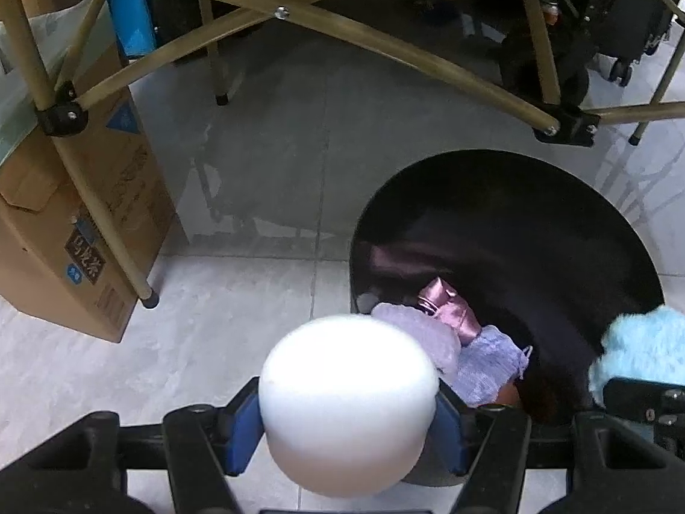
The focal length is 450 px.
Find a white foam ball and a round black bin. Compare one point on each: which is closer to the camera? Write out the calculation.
White foam ball: at (346, 389), depth ≈ 12.3 cm
Round black bin: at (540, 256), depth ≈ 37.9 cm
Depths: 12.3 < 37.9
Closer: white foam ball
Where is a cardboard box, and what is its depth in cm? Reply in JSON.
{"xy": [25, 229], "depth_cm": 32.5}
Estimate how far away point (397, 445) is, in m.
0.125
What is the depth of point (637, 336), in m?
0.191
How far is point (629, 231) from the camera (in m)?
0.283
